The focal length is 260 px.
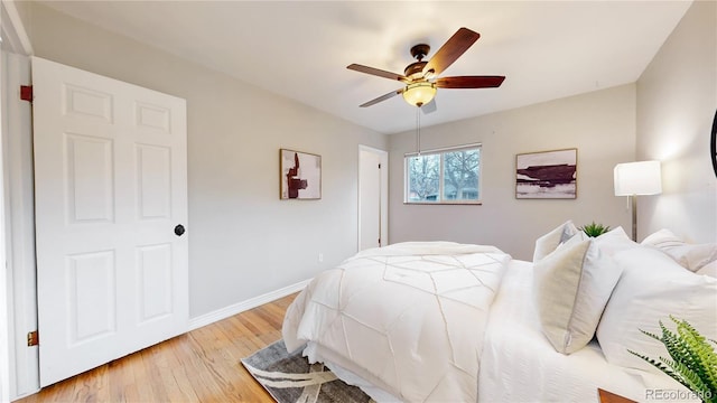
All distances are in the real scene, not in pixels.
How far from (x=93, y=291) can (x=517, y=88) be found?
13.4ft

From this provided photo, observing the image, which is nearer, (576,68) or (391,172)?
(576,68)

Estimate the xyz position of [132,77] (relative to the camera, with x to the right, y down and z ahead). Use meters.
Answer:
(-1.73, -0.95, 1.97)

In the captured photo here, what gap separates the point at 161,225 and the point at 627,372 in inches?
108

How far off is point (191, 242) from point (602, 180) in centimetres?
428

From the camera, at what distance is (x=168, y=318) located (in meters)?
2.06

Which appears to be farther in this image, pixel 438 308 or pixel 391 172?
pixel 391 172

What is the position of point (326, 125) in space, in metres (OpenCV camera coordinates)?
(-0.44, -1.05, 3.55)

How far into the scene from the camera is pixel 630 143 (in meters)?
2.69

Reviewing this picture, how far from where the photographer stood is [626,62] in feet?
7.40

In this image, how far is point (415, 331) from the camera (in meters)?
1.21

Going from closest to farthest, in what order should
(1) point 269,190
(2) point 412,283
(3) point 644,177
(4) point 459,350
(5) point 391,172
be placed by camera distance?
(4) point 459,350 → (2) point 412,283 → (3) point 644,177 → (1) point 269,190 → (5) point 391,172

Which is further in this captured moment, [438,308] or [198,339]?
[198,339]

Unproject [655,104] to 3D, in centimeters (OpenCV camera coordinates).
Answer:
(254, -83, 219)

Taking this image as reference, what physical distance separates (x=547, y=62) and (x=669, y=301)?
7.27ft

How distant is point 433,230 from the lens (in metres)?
4.11

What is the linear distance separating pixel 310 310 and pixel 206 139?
1.84 meters

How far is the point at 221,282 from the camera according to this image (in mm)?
2494

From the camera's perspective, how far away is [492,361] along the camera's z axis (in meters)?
1.04

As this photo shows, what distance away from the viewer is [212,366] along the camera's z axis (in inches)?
70.4

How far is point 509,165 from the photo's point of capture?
340cm

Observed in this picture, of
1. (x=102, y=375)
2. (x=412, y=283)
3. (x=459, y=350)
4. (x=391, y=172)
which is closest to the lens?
(x=459, y=350)

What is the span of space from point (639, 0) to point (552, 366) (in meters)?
2.20
